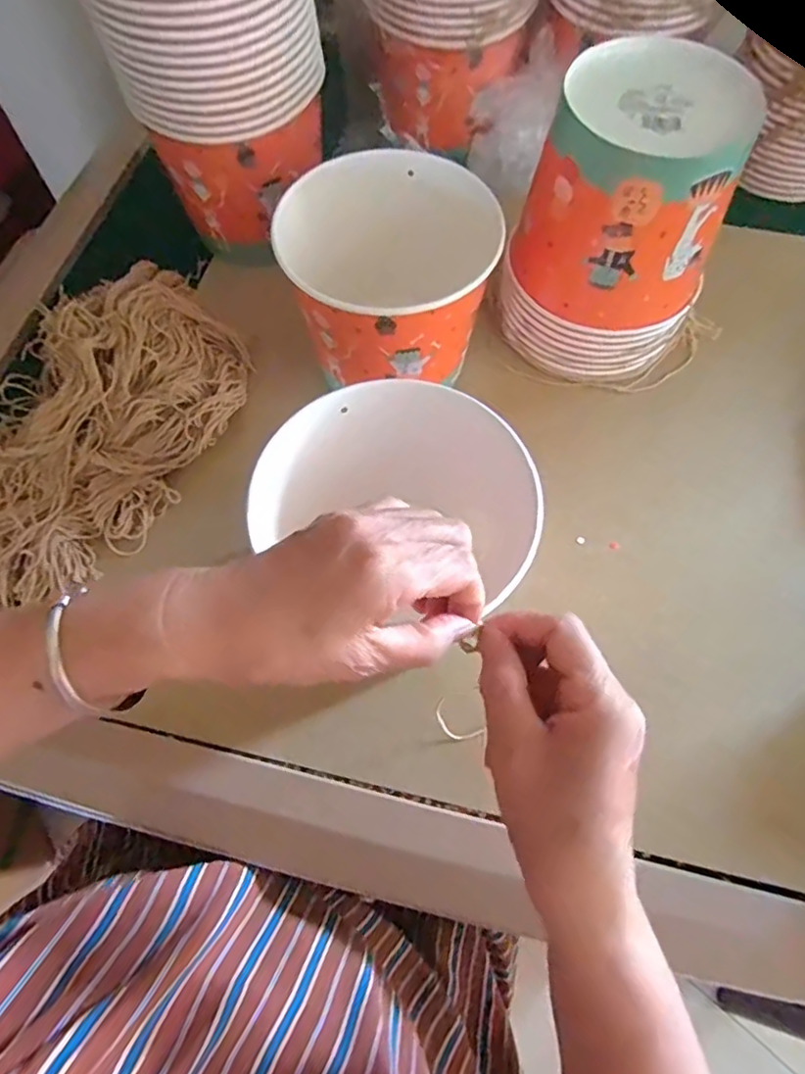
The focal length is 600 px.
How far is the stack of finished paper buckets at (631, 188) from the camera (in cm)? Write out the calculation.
Endpoints: (686, 39), (573, 381)
Actual size: about 27.9 cm
Apparent size = sqrt((686 - 573)^2 + (381 - 39)^2) = 360 px
Distance from the camera = focal length * actual size / apparent size = 600 * 27.9 / 360 = 46.5 cm
